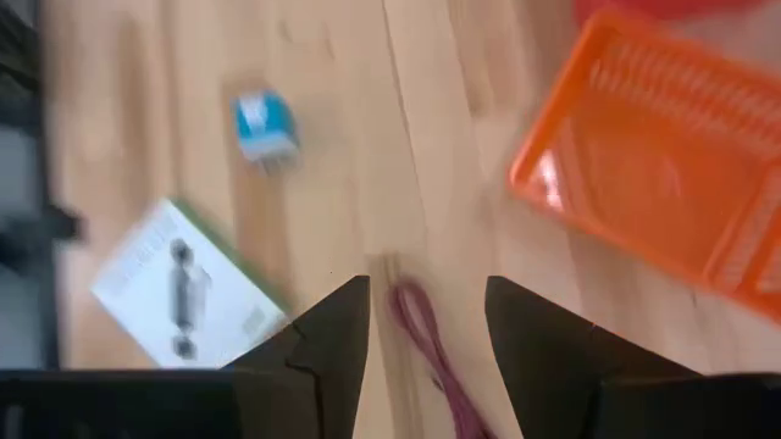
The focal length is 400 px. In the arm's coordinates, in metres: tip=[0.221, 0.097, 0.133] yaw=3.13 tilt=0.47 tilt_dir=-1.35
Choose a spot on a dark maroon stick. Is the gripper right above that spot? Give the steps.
Dark maroon stick: at (430, 348)
Spot straight below the gripper: (435, 274)
Offset right in the image ≈ -0.004 m
Offset up in the image ≈ -0.049 m
Image right, in the arm's axes = (cos(yaw), sin(yaw)) = (cos(3.13), sin(3.13)) = (-1.000, 0.012)
Image up, in the arm's axes = (-sin(yaw), cos(yaw)) = (-0.012, -1.000)
Move = offset right × image right + offset up × image up = -0.004 × (-1.000, 0.012) + (-0.049) × (-0.012, -1.000) = (0.005, 0.049) m
Goal = tip + move = (0.221, 0.097) + (0.005, 0.049) = (0.226, 0.146) m
Length of the move = √(0.005² + 0.049²) = 0.049 m
Lined up (within 0.02 m)? 0.049 ≥ 0.02, so no
